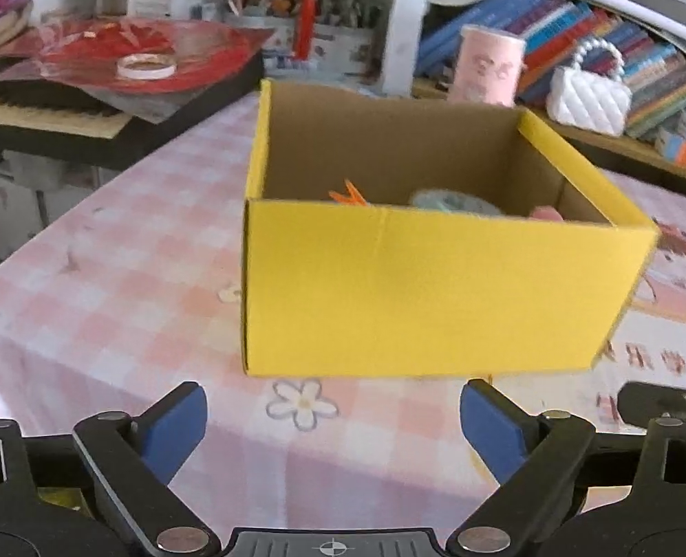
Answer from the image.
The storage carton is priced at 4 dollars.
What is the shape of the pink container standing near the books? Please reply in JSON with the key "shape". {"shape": "cylindrical"}
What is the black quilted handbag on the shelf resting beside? The quilted handbag is white rather than black, and it rests beside a row of books.
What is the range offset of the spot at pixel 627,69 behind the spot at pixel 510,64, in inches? 4.2 inches
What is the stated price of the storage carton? 4 dollars
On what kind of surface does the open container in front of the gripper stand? It stands on a table covered with a pink and white checked cloth with a flower design.
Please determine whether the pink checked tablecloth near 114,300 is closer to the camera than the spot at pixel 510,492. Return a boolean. False
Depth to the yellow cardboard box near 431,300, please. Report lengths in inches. 10.7 inches
